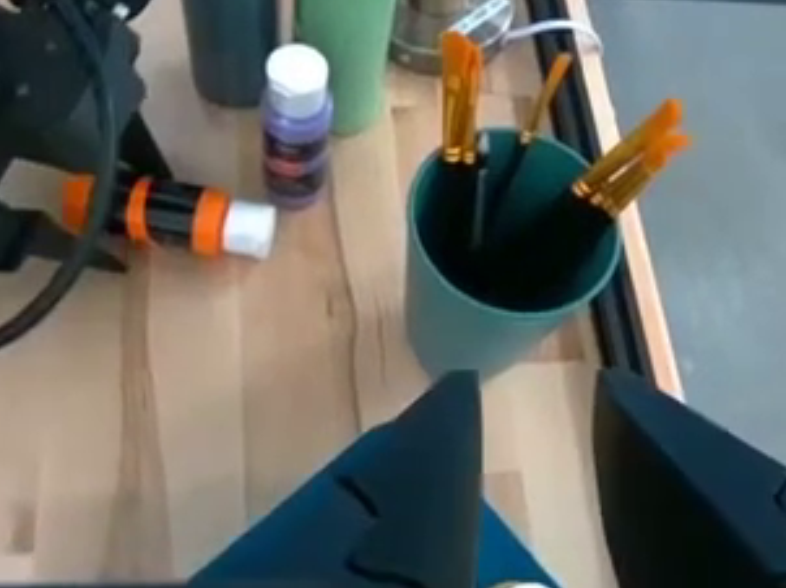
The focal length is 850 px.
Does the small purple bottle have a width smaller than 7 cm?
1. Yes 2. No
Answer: 1
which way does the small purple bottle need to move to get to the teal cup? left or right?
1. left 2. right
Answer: 2
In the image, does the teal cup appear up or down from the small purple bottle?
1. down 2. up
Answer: 1
